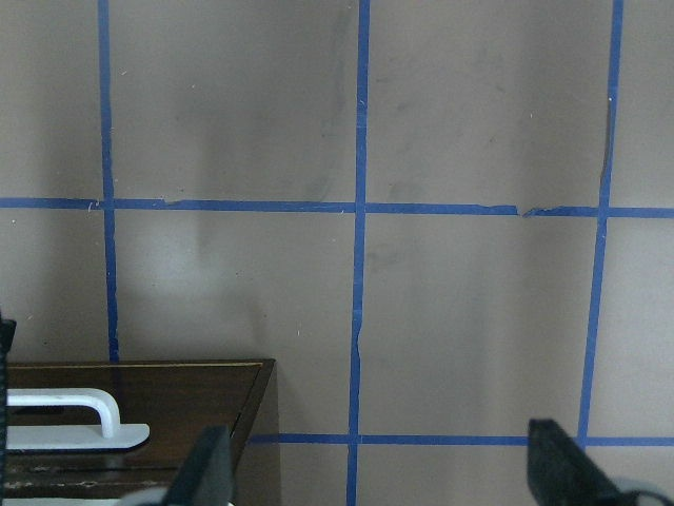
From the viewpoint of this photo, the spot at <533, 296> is four hundred eighty-nine millimetres away.
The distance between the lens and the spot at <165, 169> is four hundred sixty-eight millimetres.
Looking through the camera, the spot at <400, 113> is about four hundred sixty-four millimetres away.
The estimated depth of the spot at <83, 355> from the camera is four hundred ninety-two millimetres.
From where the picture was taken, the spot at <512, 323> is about four hundred ninety-three millimetres away.
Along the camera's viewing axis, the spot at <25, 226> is four hundred seventy-four millimetres out.
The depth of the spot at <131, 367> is four hundred seventy-eight millimetres.
